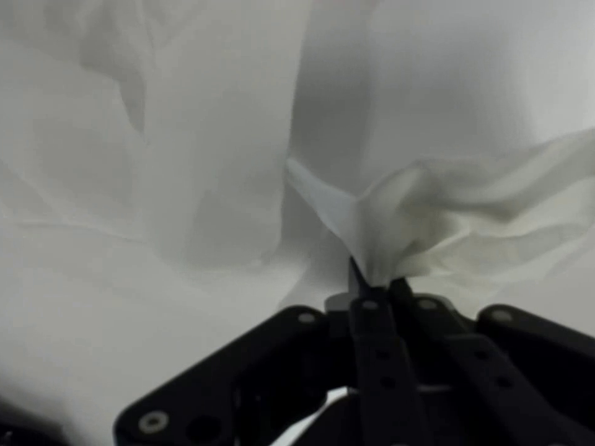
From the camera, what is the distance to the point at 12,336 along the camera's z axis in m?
0.217

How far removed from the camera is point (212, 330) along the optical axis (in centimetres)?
20.5

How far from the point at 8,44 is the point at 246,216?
0.301ft

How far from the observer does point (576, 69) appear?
0.428 ft

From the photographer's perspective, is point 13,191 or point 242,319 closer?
point 13,191

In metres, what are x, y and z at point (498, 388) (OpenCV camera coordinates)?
(0.039, 0.032, 0.088)

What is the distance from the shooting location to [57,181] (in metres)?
0.165

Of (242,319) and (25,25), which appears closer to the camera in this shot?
(25,25)

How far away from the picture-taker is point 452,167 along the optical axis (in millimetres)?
147

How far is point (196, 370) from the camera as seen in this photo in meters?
0.100

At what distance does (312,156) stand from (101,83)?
0.233ft

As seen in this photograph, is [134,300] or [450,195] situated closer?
[450,195]

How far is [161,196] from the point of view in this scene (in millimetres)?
165

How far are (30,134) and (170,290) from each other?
0.259ft

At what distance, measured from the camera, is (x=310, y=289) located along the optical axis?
18.6cm

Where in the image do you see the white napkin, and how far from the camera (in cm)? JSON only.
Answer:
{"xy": [489, 197], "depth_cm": 14.8}

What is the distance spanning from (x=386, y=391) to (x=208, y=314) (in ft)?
0.414

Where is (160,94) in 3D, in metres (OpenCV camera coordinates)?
(-0.043, -0.041, 0.143)
